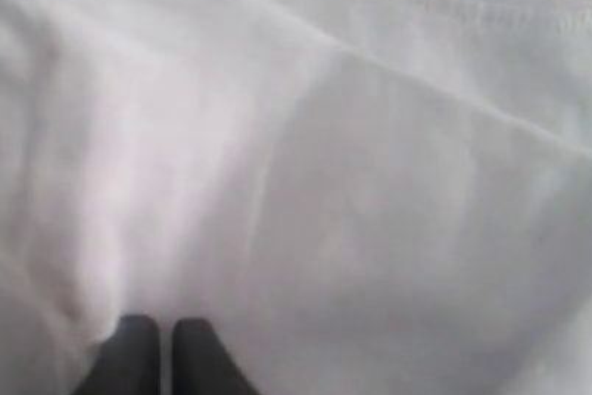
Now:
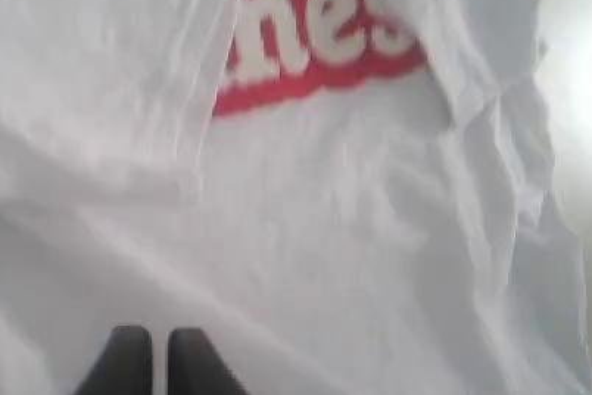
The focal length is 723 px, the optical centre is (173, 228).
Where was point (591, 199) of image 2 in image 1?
out of view
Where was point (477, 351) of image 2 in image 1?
out of view
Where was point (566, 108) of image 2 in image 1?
out of view
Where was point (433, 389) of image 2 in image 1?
out of view
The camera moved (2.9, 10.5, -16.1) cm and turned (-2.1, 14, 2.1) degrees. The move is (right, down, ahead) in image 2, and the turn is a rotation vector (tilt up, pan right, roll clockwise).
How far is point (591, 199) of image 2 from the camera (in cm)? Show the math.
Same point in image 1: out of view, so can't triangulate
Depth by eye ≈ 48.9 cm
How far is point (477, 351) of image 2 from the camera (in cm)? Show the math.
Same point in image 1: out of view, so can't triangulate
Depth by eye ≈ 41.8 cm
